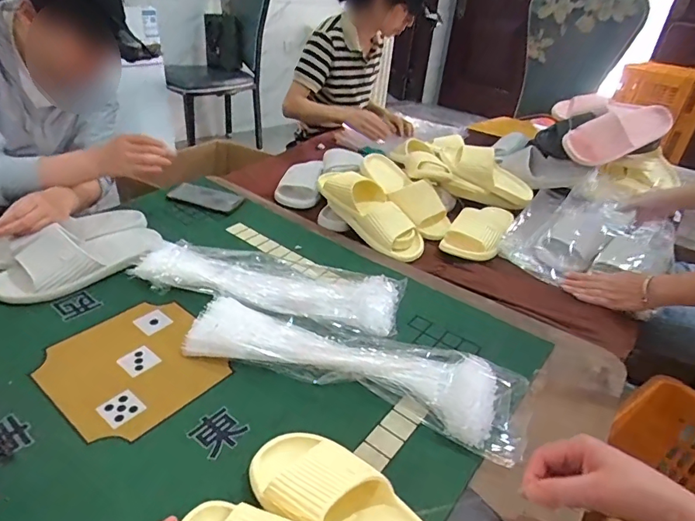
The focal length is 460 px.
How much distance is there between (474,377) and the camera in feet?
1.893

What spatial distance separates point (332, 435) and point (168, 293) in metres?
0.372

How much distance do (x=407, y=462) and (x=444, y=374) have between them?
0.395ft

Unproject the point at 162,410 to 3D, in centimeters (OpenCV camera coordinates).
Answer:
(-23.5, 19.0, 58.1)

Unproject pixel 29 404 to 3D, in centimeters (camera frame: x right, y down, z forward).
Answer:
(-39.7, 18.0, 57.3)

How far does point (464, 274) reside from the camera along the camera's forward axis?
0.875 metres

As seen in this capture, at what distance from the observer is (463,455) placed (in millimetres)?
544

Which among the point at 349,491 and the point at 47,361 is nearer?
the point at 349,491

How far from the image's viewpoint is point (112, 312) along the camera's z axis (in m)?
0.728

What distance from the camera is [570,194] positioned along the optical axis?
1154 mm

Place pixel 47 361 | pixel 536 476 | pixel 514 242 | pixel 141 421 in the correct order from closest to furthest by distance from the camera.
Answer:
pixel 536 476 → pixel 141 421 → pixel 47 361 → pixel 514 242

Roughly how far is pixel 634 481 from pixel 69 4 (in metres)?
1.213

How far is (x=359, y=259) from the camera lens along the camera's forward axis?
888 mm

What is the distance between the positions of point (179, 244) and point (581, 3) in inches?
93.61

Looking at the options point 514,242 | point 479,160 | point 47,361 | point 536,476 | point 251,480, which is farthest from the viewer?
point 479,160

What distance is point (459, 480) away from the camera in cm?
52.3

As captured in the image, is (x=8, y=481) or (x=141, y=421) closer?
(x=8, y=481)

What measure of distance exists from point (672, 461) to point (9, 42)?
157.5 centimetres

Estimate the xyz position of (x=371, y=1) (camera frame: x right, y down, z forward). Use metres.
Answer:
(0.076, -0.814, 1.442)

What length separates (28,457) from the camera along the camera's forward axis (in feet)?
1.654

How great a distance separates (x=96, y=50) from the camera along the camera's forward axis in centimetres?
100.3

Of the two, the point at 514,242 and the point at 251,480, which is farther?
the point at 514,242

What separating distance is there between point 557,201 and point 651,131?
0.315 m
